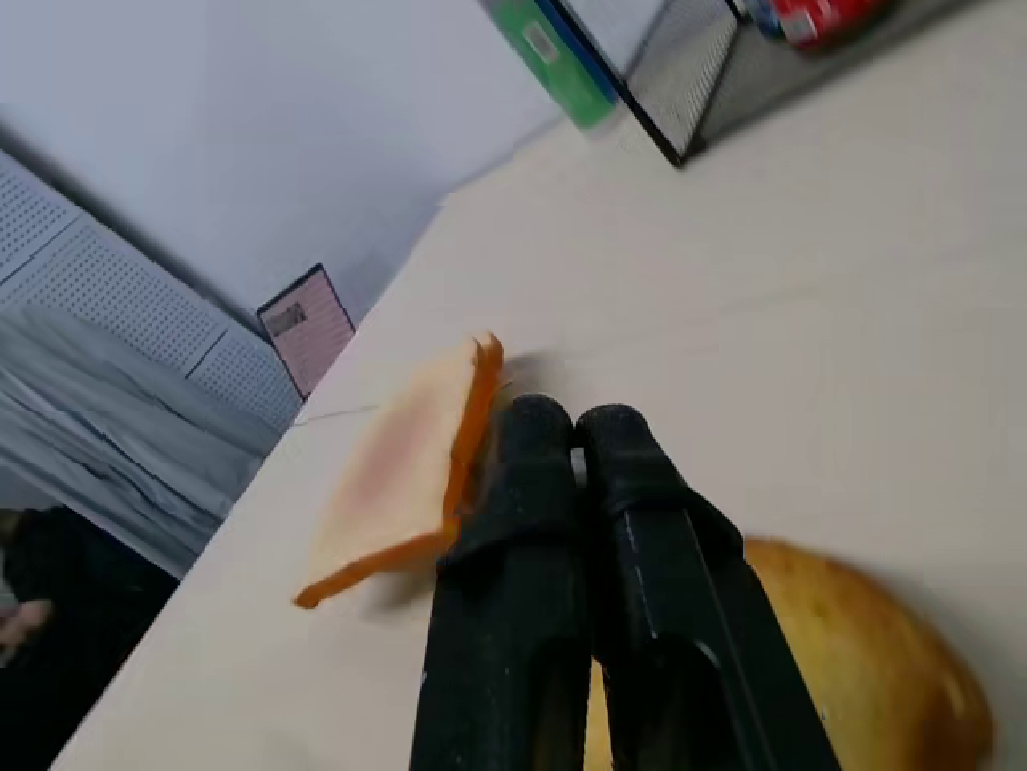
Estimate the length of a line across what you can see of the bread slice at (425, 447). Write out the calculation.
Real size ≈ 12.6 cm
Edge pixels: (364, 578), (477, 340)
Apparent size = √((477 - 364)² + (578 - 340)²) = 263 px
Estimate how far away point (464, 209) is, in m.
0.755
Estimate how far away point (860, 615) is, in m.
0.132
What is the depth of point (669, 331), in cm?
28.5
